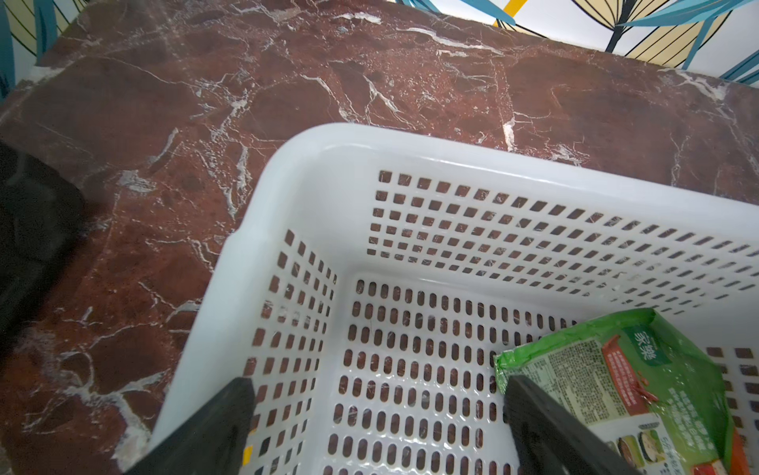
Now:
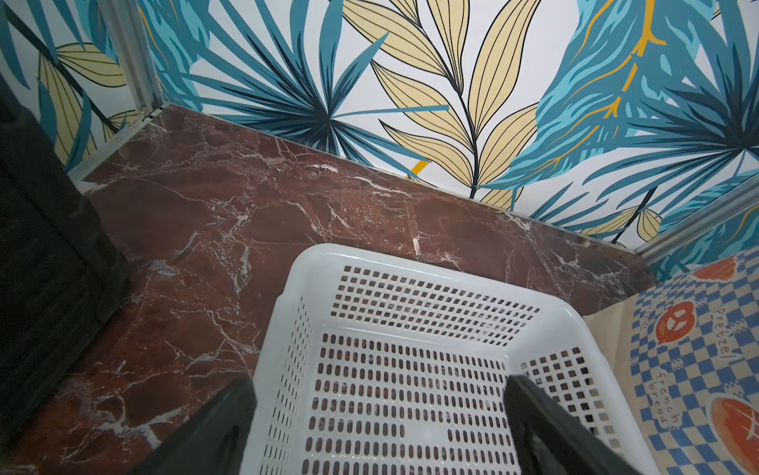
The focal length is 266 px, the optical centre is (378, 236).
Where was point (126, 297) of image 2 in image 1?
[90, 222]
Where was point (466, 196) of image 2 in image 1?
[602, 46]
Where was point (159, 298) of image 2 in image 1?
[130, 223]
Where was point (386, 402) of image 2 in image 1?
[455, 392]
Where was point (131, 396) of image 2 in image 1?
[100, 353]
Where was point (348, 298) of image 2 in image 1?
[388, 226]
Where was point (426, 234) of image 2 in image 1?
[527, 116]
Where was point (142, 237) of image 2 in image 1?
[108, 140]
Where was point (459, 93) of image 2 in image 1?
out of view
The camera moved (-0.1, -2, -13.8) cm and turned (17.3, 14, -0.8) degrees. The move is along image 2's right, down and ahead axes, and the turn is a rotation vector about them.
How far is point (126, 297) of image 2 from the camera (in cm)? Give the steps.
Same point in image 1: (90, 222)
Lens distortion: small
Corrected for the turn = (90, 222) rotated by (-17.3, -14, 0.8) degrees = (-123, 309)
Parallax in x = -123 - 126 = -249 px
Pixels from centre = -123 - 378 = -501 px
Depth = (focal length * move right - pixels from centre * move ahead) / parallax = (266 * (-0.1) - (-501) * (-13.8)) / (-249) = (-26.6 - 6913.8) / (-249) = -6940.4 / (-249) = 27.9 cm
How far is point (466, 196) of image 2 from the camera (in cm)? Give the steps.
Same point in image 1: (602, 46)
Lens distortion: small, but non-square pixels can throw off triangulation
Estimated depth: about 62.8 cm
